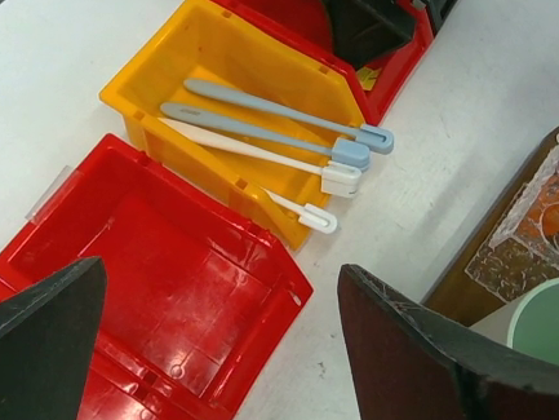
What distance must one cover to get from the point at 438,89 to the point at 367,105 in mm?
115

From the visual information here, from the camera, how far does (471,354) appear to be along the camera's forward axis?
0.083 m

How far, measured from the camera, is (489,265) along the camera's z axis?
0.392m

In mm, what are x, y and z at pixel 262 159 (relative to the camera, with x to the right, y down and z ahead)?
(-15, -42, 425)

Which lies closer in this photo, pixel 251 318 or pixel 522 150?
pixel 251 318

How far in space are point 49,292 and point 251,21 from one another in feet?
1.084

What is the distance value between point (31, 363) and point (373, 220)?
36.2 centimetres

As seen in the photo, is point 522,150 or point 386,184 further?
point 522,150

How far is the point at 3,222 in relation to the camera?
0.390 m

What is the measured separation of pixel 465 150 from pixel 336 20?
183mm

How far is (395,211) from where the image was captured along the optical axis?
0.440 m

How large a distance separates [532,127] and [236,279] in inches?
12.23

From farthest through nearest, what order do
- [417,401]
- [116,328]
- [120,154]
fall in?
[116,328]
[120,154]
[417,401]

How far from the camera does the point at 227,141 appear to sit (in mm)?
408

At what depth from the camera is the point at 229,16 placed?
394 mm

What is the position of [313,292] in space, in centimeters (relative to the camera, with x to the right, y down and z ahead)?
(2.6, 6.5, 40.6)

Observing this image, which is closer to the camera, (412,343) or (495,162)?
(412,343)

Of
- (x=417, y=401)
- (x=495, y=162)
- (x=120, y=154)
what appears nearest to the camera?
(x=417, y=401)

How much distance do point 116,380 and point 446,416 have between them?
258 millimetres

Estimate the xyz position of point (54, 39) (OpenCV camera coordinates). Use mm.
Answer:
(-209, -159, 455)

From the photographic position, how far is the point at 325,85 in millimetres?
390

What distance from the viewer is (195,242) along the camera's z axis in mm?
400

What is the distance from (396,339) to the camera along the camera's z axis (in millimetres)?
96
